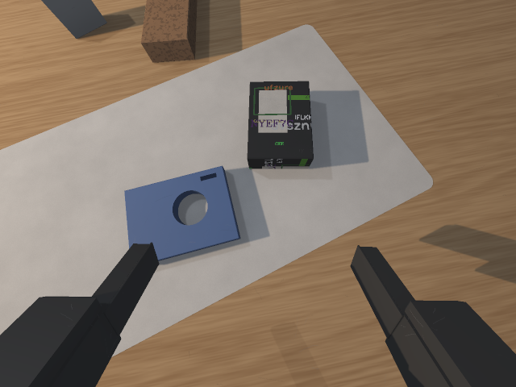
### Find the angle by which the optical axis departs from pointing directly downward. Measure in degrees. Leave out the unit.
15

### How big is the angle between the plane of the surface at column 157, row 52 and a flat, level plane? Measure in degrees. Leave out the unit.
90

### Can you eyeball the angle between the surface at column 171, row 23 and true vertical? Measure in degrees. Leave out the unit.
90

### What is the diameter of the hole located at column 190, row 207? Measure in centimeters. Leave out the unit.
3.0

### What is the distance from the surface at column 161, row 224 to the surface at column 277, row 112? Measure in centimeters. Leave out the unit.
14.0

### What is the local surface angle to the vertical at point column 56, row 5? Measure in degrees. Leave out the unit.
0

